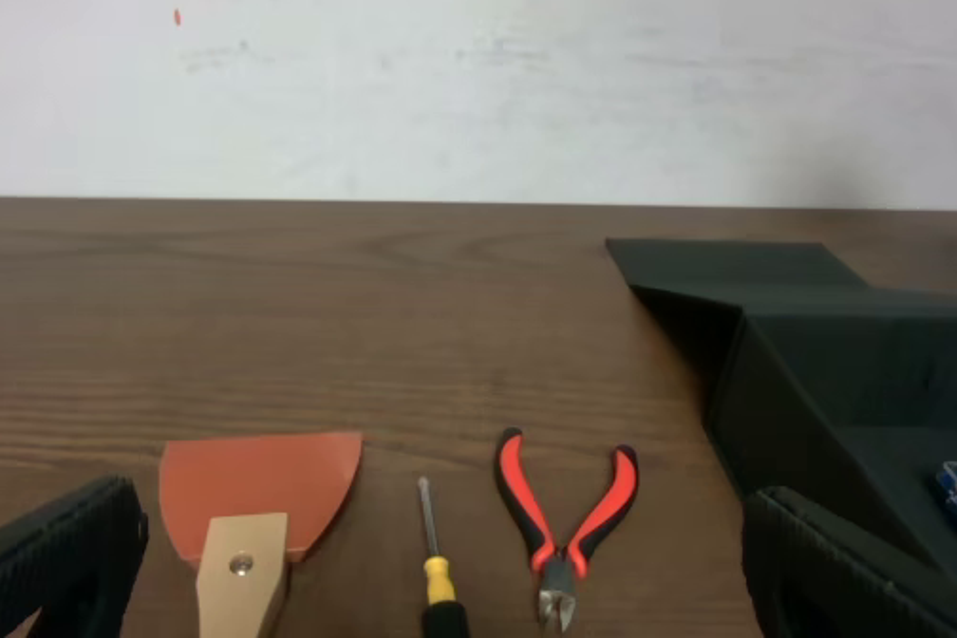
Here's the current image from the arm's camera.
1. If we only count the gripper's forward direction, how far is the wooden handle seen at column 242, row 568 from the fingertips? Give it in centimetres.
10.9 cm
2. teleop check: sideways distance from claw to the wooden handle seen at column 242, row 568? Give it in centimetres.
8.6 cm to the left
